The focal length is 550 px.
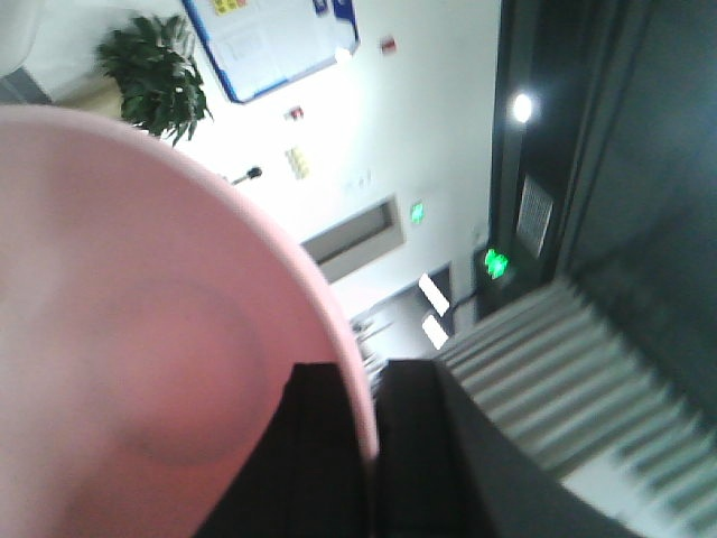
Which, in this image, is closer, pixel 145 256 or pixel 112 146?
pixel 112 146

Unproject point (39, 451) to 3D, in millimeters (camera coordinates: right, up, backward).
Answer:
(-84, -52, -149)

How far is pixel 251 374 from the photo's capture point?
151 millimetres

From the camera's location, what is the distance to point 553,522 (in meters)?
0.068

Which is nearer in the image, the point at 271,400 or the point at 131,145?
the point at 131,145

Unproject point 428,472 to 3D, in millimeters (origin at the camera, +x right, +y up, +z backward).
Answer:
(11, -32, -83)

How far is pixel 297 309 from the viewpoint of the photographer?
13.3cm

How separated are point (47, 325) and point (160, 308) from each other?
0.029 meters

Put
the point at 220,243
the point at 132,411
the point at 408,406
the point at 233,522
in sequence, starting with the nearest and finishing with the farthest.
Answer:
the point at 233,522, the point at 408,406, the point at 220,243, the point at 132,411

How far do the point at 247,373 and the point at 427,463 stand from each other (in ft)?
0.256

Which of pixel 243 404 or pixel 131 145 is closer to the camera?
pixel 131 145

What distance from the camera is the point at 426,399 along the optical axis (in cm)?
9.9

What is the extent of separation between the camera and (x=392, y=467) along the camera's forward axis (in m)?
0.083

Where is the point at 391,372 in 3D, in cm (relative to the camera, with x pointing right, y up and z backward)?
(0.7, -2.3, -10.7)

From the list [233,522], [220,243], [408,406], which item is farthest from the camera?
[220,243]

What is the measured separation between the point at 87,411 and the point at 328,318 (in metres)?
0.099

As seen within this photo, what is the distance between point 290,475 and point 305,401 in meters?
0.017

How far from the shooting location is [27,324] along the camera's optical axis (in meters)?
0.145

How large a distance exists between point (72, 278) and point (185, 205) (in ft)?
0.140

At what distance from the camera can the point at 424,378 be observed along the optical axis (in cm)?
10.5

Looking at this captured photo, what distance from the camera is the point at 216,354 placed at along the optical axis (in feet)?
0.502

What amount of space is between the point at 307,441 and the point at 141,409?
0.090 meters

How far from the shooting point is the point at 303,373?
102 mm
